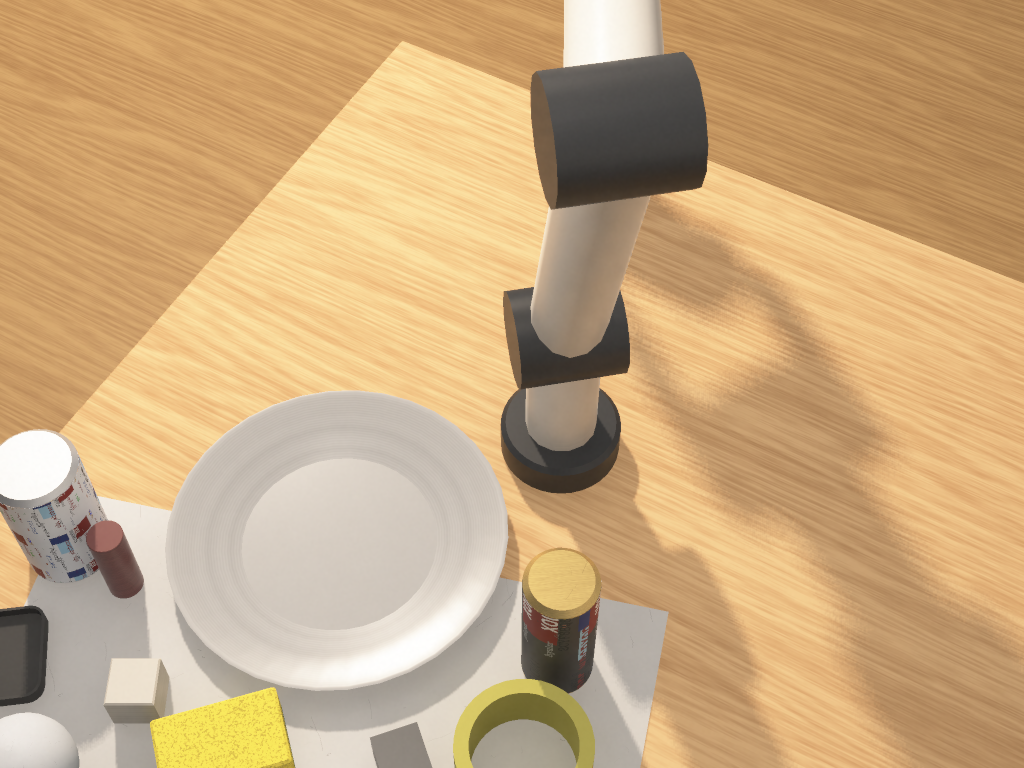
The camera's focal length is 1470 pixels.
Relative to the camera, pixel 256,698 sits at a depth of 103.6 centimetres.
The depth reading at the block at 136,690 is 103.8 centimetres.
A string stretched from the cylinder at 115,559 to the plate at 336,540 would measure 16.9 centimetres.
